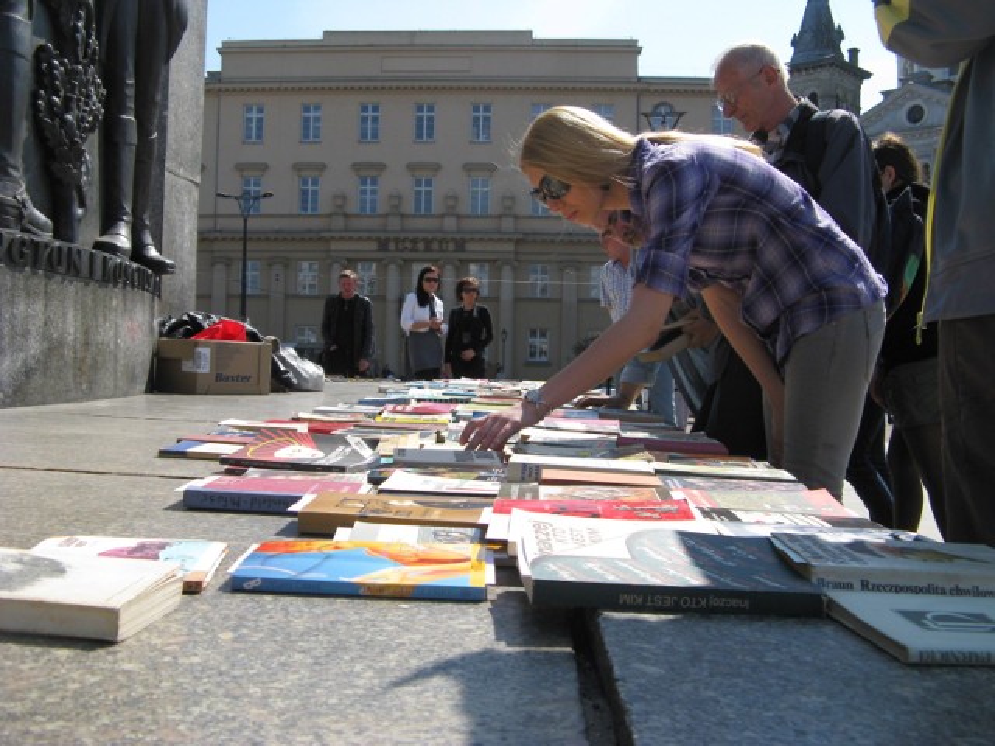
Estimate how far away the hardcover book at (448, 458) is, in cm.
275.2
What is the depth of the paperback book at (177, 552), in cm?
170.2
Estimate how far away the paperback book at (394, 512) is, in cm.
199.0
